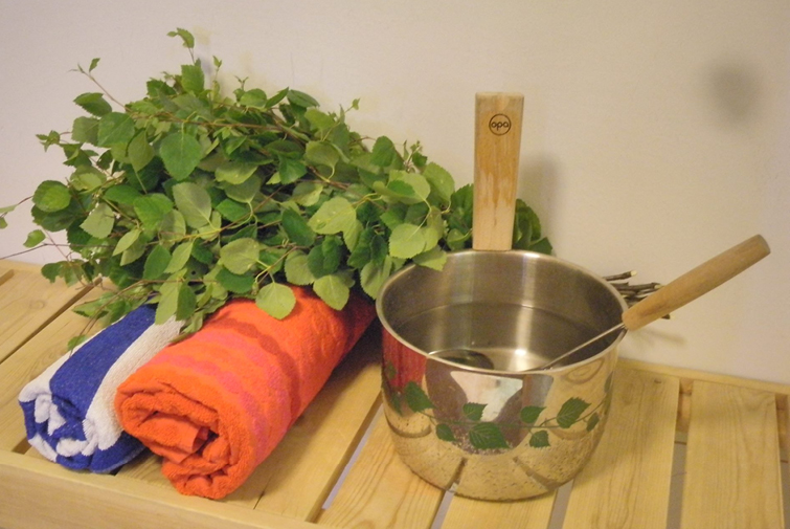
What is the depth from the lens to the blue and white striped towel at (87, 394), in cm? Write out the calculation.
Opposite edges: (26, 433), (181, 325)
Physical size parallel to the image plane: about 14.1 cm
Size in the image = sqrt((181 - 26)^2 + (433 - 325)^2) = 189 px
Focal length: about 740 px
Depth = focal length * physical size / size in the image = 740 * 14.1 / 189 = 55.2 cm
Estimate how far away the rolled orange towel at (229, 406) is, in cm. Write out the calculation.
Opposite edges: (163, 475), (362, 295)
Physical size parallel to the image plane: about 19.2 cm
Size in the image = sqrt((362 - 163)^2 + (475 - 295)^2) = 268 px
Depth = focal length * physical size / size in the image = 740 * 19.2 / 268 = 53.0 cm
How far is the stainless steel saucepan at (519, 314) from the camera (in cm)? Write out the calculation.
Opposite edges: (400, 457), (765, 241)
Physical size parallel to the image plane: about 32.5 cm
Size in the image = sqrt((765 - 400)^2 + (457 - 241)^2) = 424 px
Depth = focal length * physical size / size in the image = 740 * 32.5 / 424 = 56.7 cm
